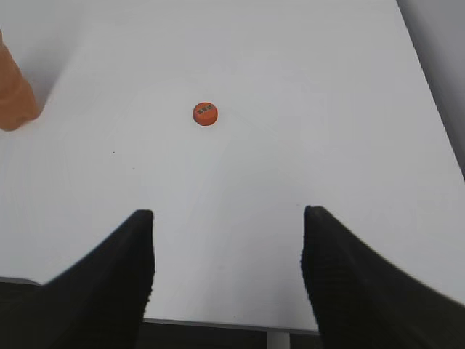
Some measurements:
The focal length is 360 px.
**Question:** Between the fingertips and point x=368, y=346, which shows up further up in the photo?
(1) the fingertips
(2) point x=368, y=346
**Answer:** 1

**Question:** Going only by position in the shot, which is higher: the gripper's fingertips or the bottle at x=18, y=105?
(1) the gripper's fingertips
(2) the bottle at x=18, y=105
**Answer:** 2

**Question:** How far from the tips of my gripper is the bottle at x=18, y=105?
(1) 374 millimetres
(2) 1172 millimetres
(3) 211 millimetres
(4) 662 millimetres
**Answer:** 1

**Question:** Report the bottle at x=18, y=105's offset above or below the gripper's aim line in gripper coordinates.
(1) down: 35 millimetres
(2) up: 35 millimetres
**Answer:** 1

